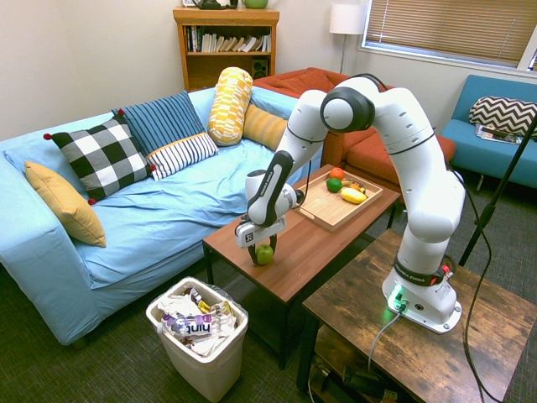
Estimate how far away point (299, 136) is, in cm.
88.8
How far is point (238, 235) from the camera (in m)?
1.134
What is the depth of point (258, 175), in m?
1.073
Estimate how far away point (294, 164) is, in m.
0.908
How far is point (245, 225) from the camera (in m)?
1.140
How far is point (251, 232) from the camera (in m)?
1.151
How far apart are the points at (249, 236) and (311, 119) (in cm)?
47.4
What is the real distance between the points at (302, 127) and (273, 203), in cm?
23.1
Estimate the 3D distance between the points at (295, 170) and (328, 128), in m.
0.140
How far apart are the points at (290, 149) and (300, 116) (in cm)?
9.2
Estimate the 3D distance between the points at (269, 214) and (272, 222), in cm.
2.9
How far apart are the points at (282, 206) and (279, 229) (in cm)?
23.0
